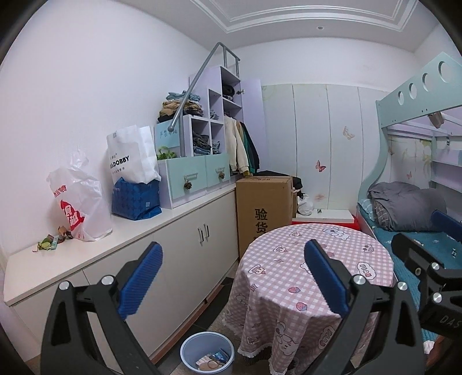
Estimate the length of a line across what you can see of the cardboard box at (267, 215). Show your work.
Physical size ~ 47.3 cm
Edges: (237, 217), (292, 214)
Size in pixels = sqrt((292 - 237)**2 + (217 - 214)**2) = 55 px
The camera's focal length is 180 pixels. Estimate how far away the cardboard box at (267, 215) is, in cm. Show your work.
Depth = focal length * physical size / size in pixels = 180 * 47.3 / 55 = 154.8 cm
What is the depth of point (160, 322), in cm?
72.2
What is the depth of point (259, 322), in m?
0.428
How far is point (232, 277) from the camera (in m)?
1.462
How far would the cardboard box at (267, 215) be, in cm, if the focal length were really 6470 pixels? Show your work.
Depth = focal length * physical size / size in pixels = 6470 * 47.3 / 55 = 5564.2 cm
